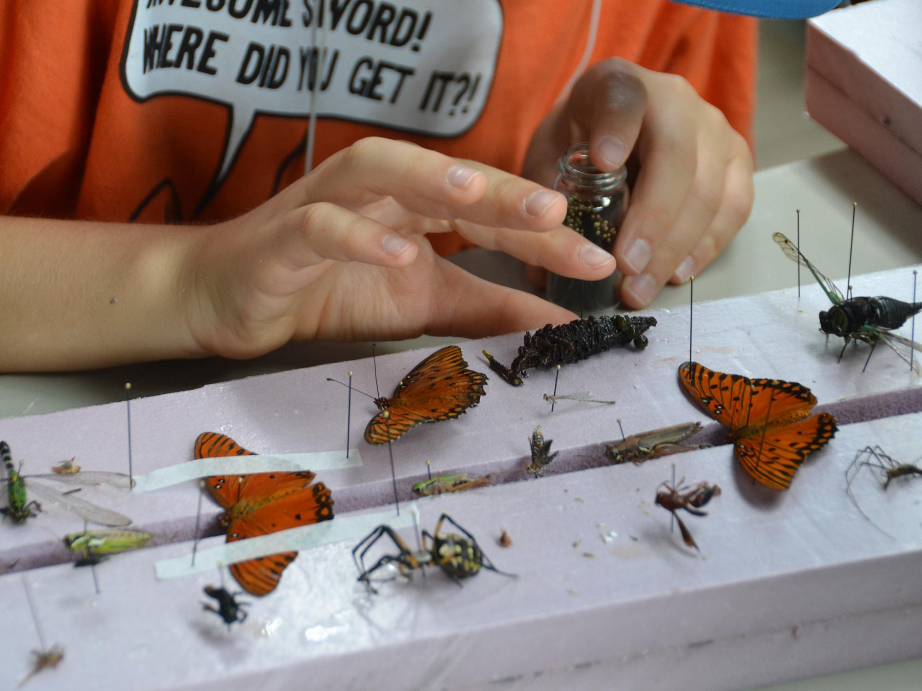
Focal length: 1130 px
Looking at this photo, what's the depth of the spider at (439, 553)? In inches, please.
13.0 in
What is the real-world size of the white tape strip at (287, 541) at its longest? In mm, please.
83 mm
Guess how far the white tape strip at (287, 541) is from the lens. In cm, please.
34.8 cm
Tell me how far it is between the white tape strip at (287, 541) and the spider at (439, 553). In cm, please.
5.0 cm
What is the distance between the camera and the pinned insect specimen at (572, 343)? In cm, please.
39.6 cm
